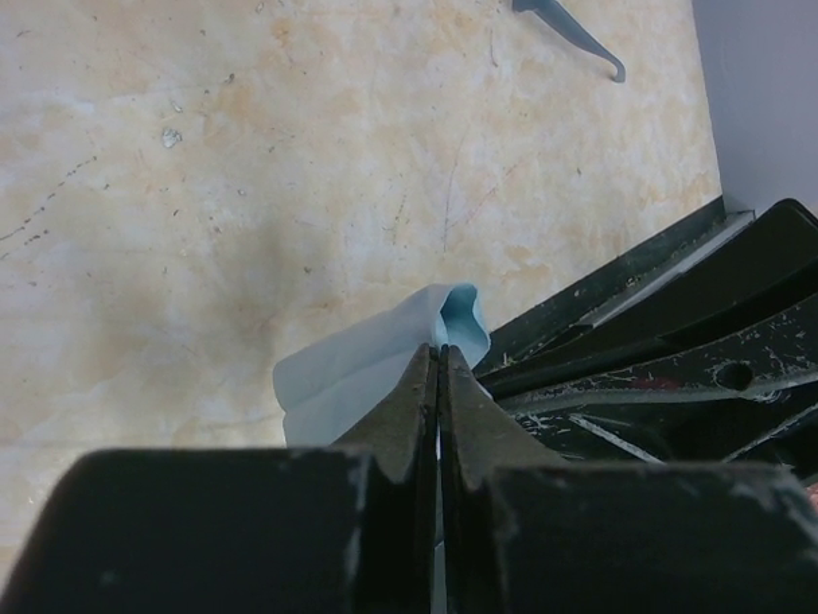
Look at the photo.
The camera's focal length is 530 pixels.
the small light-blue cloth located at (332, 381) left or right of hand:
Left
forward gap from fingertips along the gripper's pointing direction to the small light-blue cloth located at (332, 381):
0.010 metres
